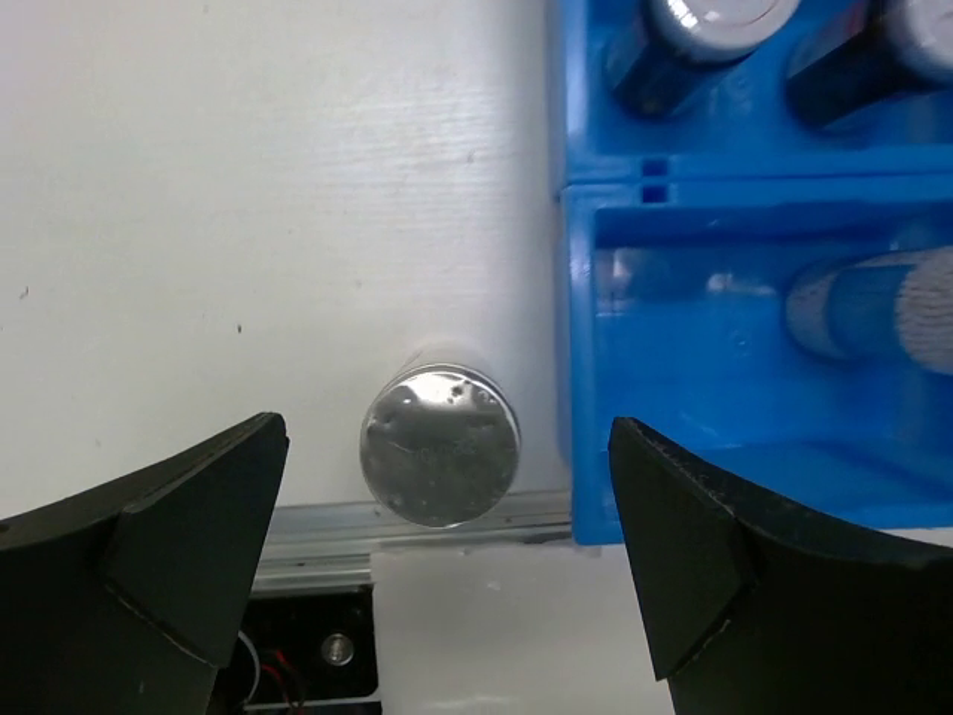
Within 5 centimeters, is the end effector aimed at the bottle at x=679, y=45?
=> No.
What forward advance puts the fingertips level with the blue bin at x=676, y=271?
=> Roughly 7.1 inches.
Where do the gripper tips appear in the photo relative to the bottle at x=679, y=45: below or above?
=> Below.
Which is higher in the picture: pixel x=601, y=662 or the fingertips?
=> The fingertips.
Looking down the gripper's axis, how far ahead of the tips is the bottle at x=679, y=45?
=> Roughly 7.3 inches.
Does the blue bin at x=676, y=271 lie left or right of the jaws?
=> Right.
